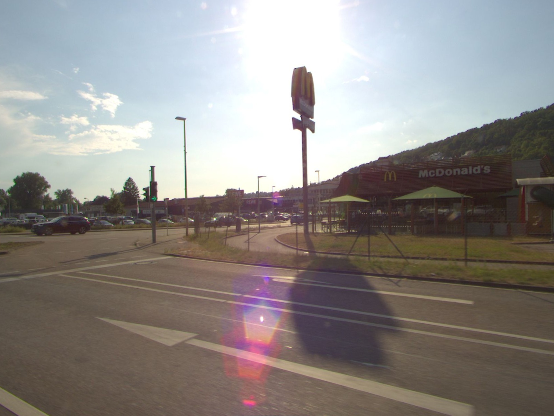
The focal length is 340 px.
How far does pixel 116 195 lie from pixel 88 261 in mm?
37680

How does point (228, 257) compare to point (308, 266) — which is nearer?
point (308, 266)

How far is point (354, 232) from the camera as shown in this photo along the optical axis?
1003 inches

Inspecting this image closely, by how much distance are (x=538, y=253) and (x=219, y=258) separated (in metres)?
12.3

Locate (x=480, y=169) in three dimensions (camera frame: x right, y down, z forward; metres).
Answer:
(17.01, -3.13, 28.93)

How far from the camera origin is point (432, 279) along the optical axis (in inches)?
308

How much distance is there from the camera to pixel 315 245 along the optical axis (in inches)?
713

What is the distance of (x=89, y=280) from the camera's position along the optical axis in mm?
7954

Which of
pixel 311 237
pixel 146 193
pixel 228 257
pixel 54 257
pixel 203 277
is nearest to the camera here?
pixel 203 277

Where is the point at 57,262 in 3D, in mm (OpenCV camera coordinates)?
(-7303, 1747, 11093)

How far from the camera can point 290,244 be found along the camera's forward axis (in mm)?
19468

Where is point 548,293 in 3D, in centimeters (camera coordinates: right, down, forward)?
(527, 160, 672)

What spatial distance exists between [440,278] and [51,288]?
8.58 metres

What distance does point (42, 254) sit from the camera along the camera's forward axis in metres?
13.6

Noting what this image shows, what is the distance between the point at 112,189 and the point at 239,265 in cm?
4032

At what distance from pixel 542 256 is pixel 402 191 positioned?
19640 millimetres

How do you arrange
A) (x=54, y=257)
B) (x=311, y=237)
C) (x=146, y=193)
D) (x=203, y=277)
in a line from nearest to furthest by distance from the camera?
(x=203, y=277), (x=54, y=257), (x=146, y=193), (x=311, y=237)

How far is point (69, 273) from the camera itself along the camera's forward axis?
29.5 ft

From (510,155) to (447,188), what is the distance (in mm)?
5407

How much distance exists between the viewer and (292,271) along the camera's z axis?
917cm

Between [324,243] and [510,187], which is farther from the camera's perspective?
[510,187]

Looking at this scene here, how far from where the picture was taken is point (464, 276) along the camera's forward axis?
7.82 m

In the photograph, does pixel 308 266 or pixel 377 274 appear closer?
pixel 377 274
